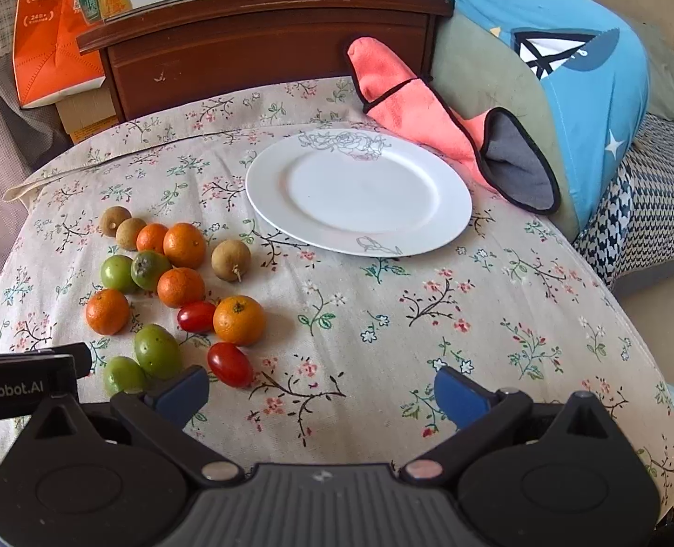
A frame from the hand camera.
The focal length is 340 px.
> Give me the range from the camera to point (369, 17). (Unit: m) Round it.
I'd estimate 0.37 m.
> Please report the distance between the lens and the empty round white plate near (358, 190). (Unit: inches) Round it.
It's about 12 in away.
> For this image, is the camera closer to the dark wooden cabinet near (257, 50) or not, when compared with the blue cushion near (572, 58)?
No
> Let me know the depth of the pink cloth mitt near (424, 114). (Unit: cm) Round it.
That's 39 cm.
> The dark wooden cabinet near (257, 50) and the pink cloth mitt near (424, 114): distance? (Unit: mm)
Around 228 mm, point to point.
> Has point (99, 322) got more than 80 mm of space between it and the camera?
Yes
